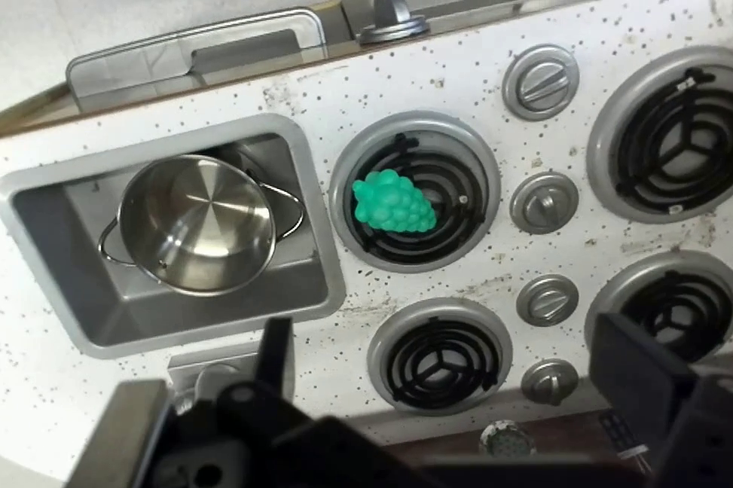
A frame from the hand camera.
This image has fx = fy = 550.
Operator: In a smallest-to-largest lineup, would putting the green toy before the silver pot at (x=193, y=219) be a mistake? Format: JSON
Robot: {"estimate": "no"}
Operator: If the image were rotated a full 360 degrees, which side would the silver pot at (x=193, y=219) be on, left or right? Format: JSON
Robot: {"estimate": "left"}
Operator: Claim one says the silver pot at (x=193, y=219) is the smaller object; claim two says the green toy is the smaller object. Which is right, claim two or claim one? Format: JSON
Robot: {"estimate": "claim two"}
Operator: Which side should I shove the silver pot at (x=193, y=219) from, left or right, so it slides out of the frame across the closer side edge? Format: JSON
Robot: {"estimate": "right"}
